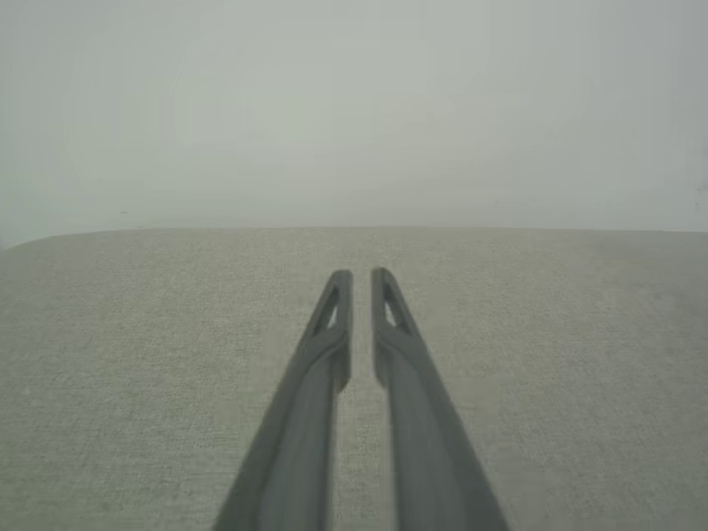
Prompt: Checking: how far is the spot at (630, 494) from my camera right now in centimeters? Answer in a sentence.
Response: The spot at (630, 494) lies at roughly 18.6cm from the camera.

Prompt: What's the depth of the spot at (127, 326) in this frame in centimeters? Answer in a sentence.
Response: The spot at (127, 326) is at a depth of 29.4cm.

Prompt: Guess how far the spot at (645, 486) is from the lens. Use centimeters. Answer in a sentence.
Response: From the viewpoint of this photo, the spot at (645, 486) is 18.9cm away.

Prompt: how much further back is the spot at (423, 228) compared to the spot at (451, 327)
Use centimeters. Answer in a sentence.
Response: The depth offset of the spot at (423, 228) relative to the spot at (451, 327) is 17.3cm.

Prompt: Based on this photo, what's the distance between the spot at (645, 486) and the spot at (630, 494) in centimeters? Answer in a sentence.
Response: A straight line from the spot at (645, 486) to the spot at (630, 494) would be 1.3cm long.

